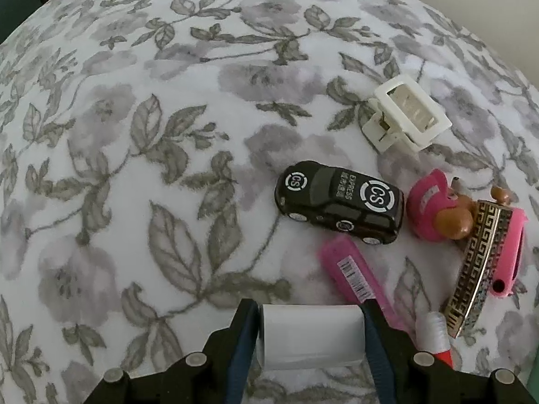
the black toy car at column 359, row 205 real width ... 3.3 cm
the black toy car at column 359, row 205 max extent ... 6.9 cm
which farther the black toy car at column 359, row 205 or the white clip at column 405, row 116 ... The white clip
d(the floral bedspread at column 117, row 149, the white clip at column 405, row 116) ... 19.5 cm
